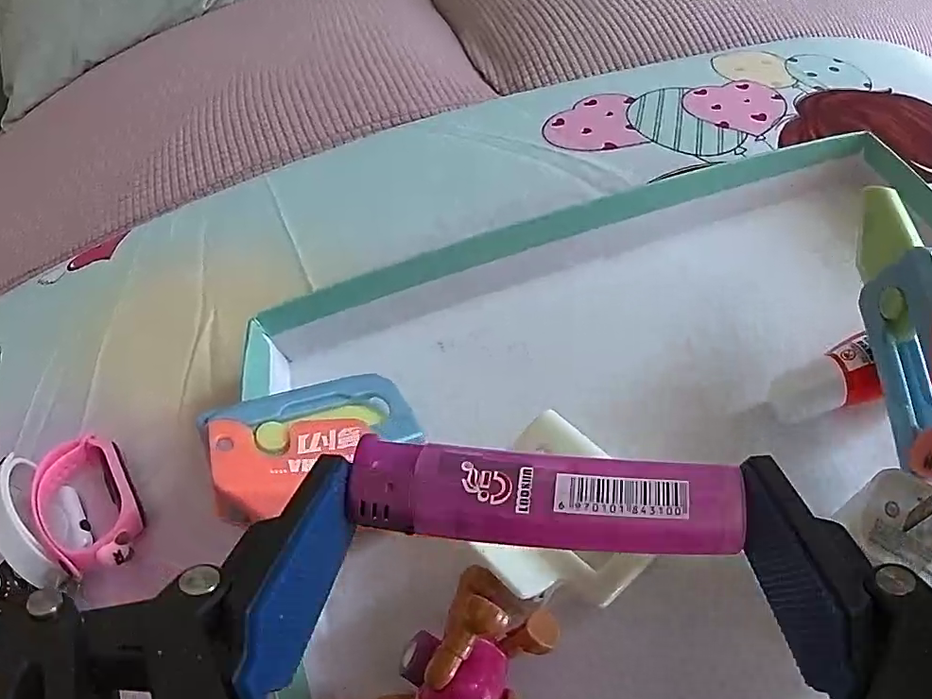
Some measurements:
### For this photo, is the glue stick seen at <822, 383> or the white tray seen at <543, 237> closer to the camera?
The glue stick is nearer the lens.

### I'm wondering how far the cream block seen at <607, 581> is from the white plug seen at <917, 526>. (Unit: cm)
8.4 cm or so.

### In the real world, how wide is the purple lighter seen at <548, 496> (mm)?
18 mm

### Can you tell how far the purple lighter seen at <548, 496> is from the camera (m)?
0.105 m, roughly.

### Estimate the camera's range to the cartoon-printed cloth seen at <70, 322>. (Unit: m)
Maybe 0.256 m.

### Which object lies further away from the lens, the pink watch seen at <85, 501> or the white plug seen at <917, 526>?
The pink watch is the more distant one.

